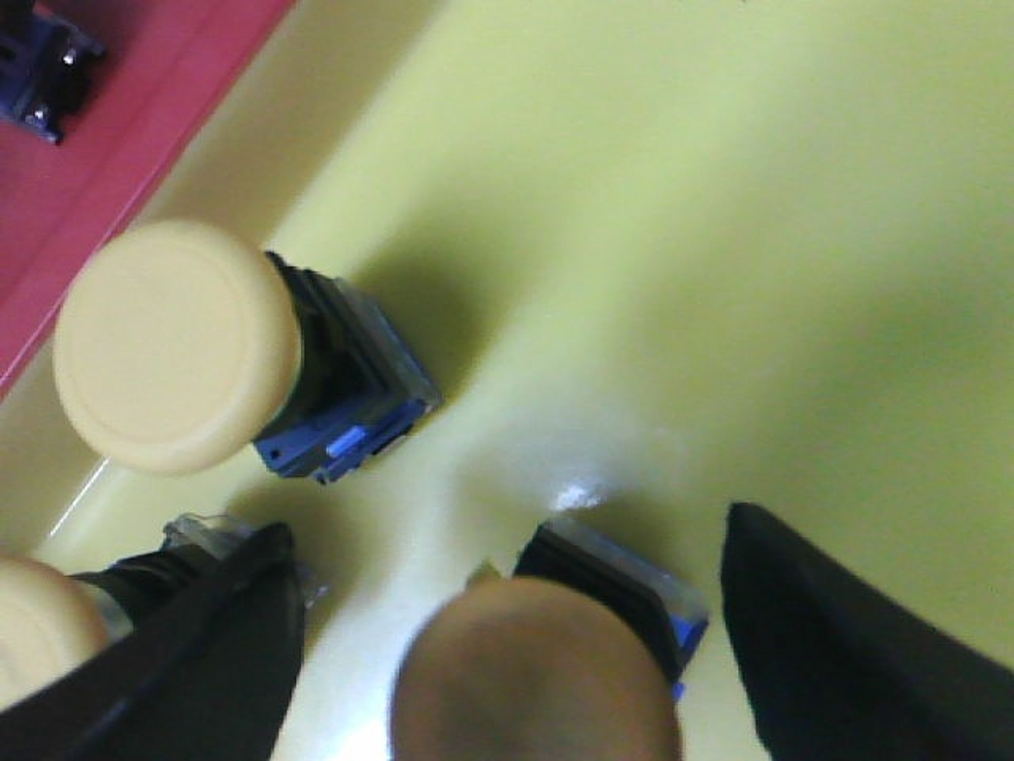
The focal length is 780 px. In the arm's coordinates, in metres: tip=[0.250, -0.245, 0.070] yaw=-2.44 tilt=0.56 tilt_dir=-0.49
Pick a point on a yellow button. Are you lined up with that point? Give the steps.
Yellow button: at (539, 674)
Where the gripper would land: (522, 576)
Gap right in the image ≈ 0.007 m
Gap up in the image ≈ -0.009 m
Image right, in the arm's axes = (cos(yaw), sin(yaw)) = (cos(-2.44), sin(-2.44)) = (-0.764, -0.645)
Image up, in the arm's axes = (-sin(yaw), cos(yaw)) = (0.645, -0.764)
Move = gap right * image right + gap up * image up = 0.007 * (-0.764, -0.645) + (-0.009) * (0.645, -0.764) = (-0.011, 0.002) m
New position = tip + move = (0.250, -0.245) + (-0.011, 0.002) = (0.239, -0.243) m
Length of the move = sqrt((-0.011)^2 + 0.002^2) = 0.011 m
Lined up (within 0.02 m)? 0.011 < 0.02, so yes
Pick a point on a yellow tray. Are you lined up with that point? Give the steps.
Yellow tray: at (761, 222)
Where the gripper would land: (522, 576)
Gap right in the image ≈ 0.042 m
Gap up in the image ≈ 0.070 m
Image right, in the arm's axes = (cos(yaw), sin(yaw)) = (cos(-2.44), sin(-2.44)) = (-0.764, -0.645)
Image up, in the arm's axes = (-sin(yaw), cos(yaw)) = (0.645, -0.764)
Move = gap right * image right + gap up * image up = 0.042 * (-0.764, -0.645) + 0.070 * (0.645, -0.764) = (0.013, -0.081) m
New position = tip + move = (0.250, -0.245) + (0.013, -0.081) = (0.263, -0.326) m
Length of the move = sqrt(0.013^2 + (-0.081)^2) = 0.082 m
Lined up (within 0.02 m)? 0.082 >= 0.02, so no
